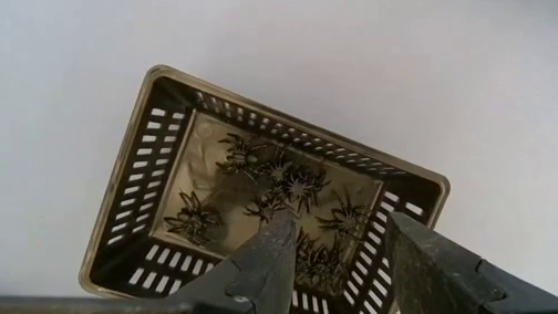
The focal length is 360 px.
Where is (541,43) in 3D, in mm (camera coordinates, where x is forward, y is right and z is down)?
(228, 173, -75)

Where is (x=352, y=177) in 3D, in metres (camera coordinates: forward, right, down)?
(0.226, 0.047, 0.013)

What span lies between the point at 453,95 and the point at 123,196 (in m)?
0.203

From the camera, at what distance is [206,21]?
21.2 cm

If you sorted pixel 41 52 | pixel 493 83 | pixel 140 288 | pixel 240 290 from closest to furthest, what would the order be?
pixel 240 290
pixel 140 288
pixel 41 52
pixel 493 83

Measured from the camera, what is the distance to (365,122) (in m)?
0.225

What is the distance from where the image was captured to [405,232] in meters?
0.084

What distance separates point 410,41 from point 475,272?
0.621 ft

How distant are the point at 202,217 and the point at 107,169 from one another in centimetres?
6.2

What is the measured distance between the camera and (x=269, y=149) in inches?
8.70

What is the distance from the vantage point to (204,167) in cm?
22.0

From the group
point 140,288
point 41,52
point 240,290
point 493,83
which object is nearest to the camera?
point 240,290

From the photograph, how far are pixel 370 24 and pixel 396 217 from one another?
0.520 ft

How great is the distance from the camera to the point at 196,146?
21.9cm

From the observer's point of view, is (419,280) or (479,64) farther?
(479,64)

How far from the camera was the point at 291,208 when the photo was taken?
0.227 m

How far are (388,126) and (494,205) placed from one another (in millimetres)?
95

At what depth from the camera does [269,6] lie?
0.702 feet

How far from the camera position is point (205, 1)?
21.1 cm

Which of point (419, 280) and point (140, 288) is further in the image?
point (140, 288)

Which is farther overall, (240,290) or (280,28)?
(280,28)

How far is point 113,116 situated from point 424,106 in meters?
0.191

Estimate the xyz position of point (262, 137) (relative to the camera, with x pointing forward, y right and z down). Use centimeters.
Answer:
(21.9, -1.0, -1.2)
